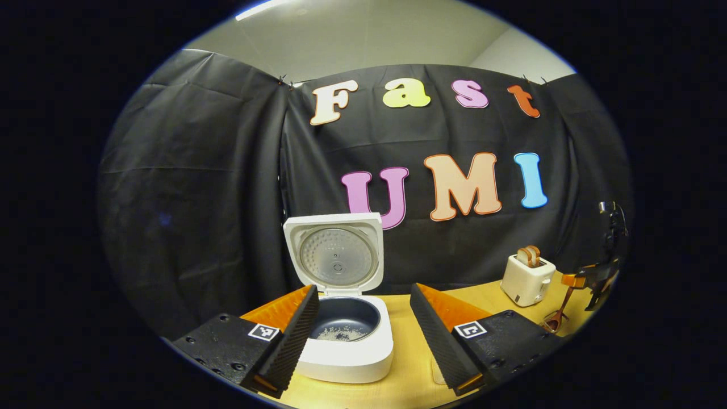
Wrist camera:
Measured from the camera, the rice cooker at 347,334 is 35.5 cm away.
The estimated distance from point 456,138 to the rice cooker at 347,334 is 85.8 cm.
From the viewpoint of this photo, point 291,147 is 79.5 cm away.
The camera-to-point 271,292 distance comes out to 65.8 cm.
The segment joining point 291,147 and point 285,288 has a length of 77.1 cm.
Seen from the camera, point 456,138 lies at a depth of 63.0 cm.
